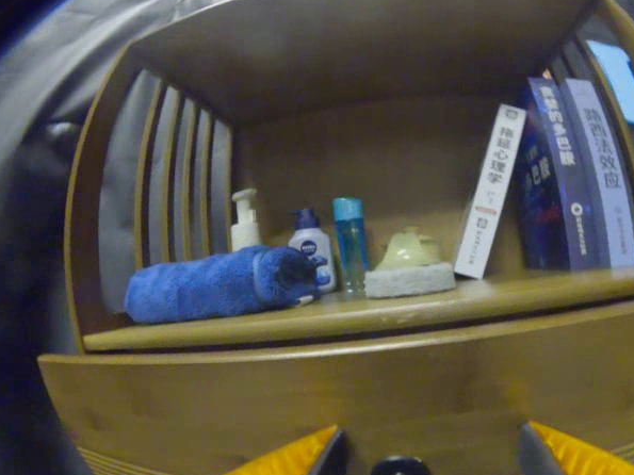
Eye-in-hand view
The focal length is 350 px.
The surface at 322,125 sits 61 cm from the camera.
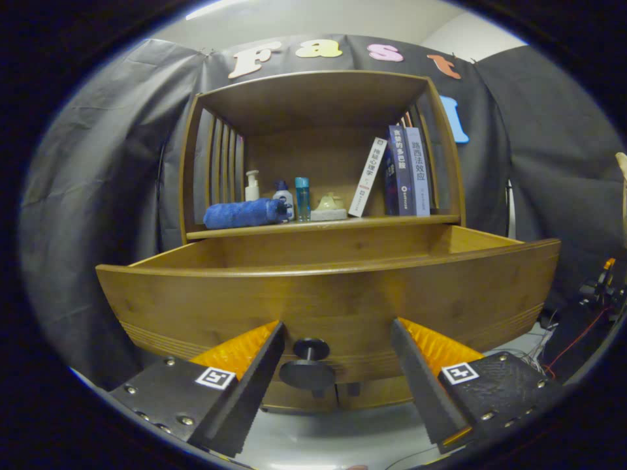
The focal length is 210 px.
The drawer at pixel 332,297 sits 14 cm from the camera.
